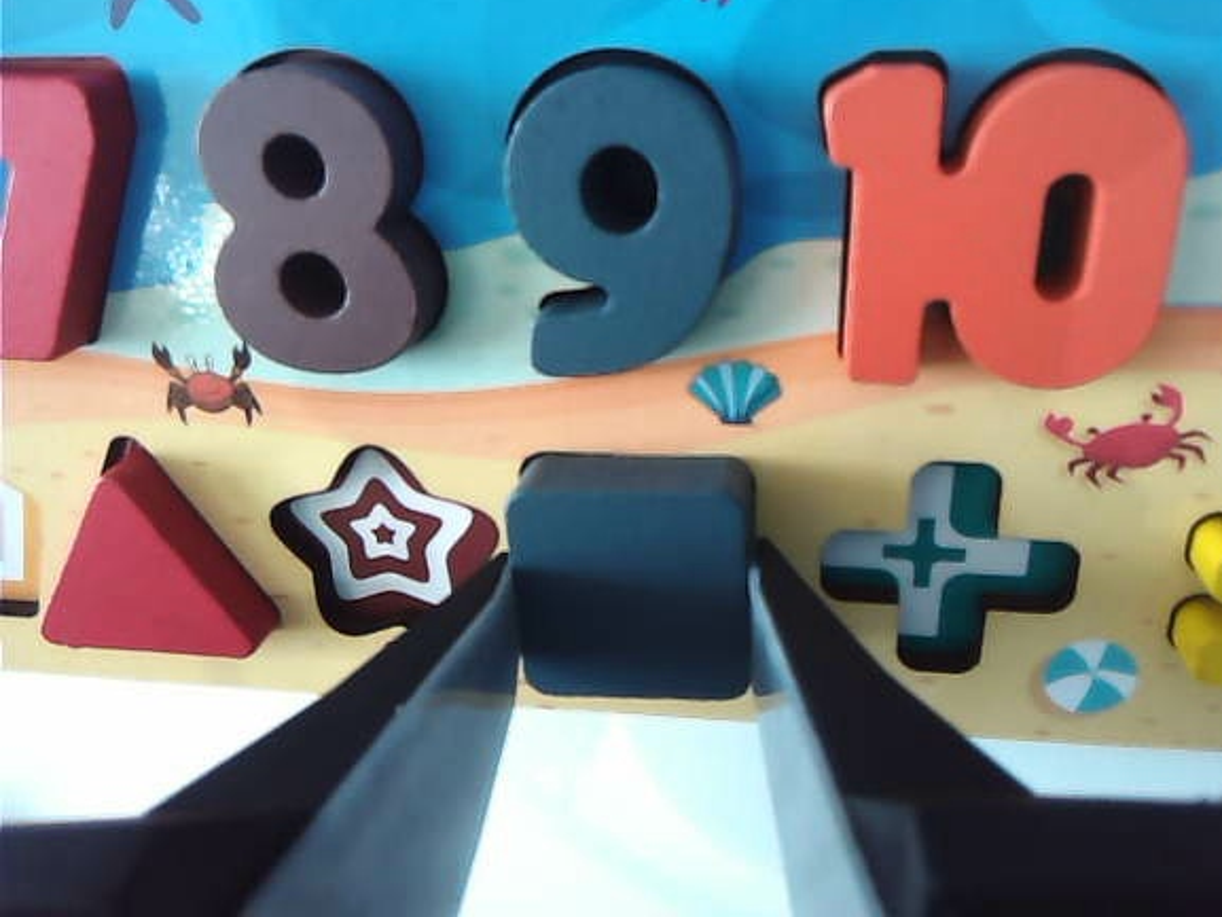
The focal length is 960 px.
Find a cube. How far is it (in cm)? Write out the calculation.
Location: (634, 574)
Opposite edges: (632, 454), (632, 697)
Span in pixels = 697 - 454 = 243 px
Actual span ≈ 3.2 cm
Distance from the camera = focal length · actual span / span in pixels = 960 · 3.2 / 243 = 12.6 cm
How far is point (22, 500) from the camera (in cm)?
15.6
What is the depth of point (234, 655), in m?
0.15
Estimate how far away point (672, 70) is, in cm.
11.2
